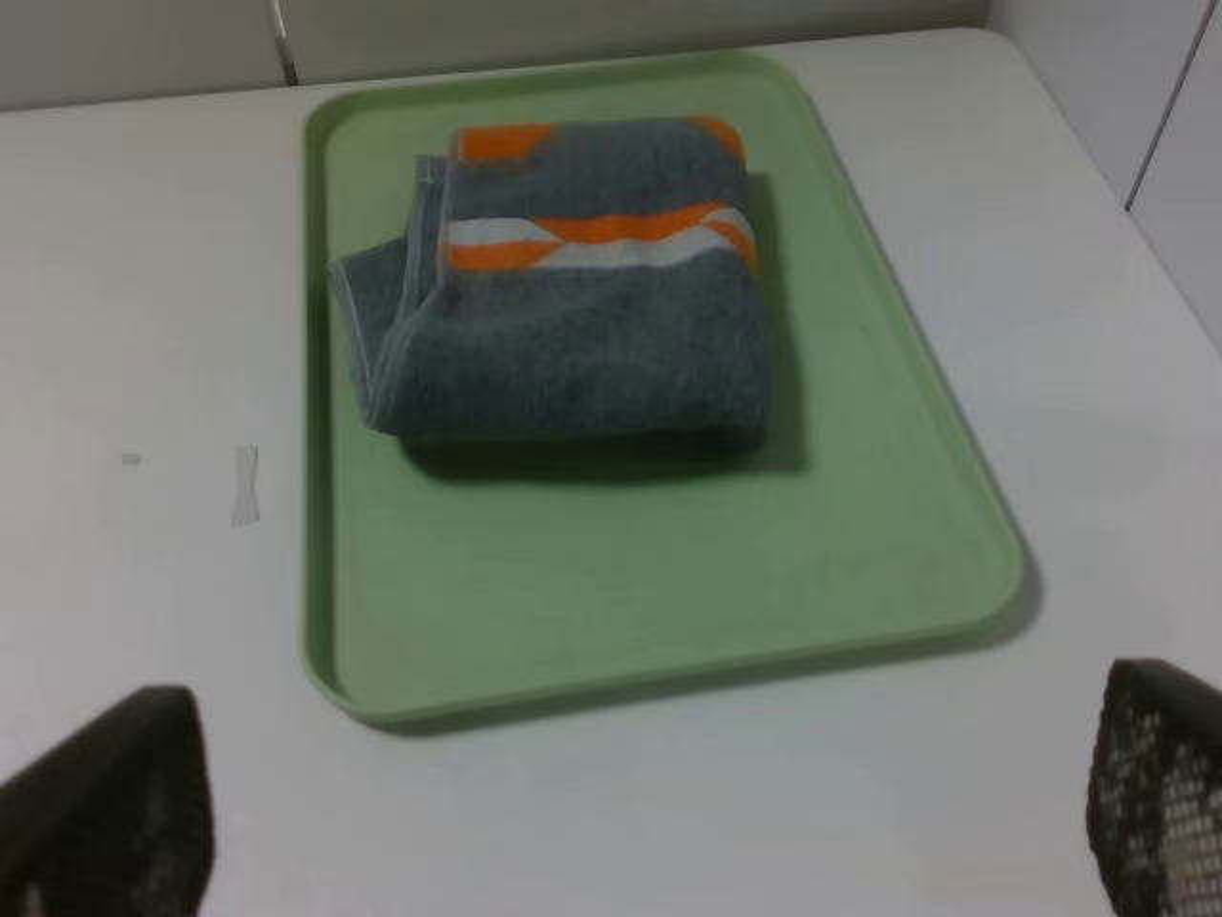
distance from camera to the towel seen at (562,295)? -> ~46.3cm
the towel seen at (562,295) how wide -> ~17.8cm
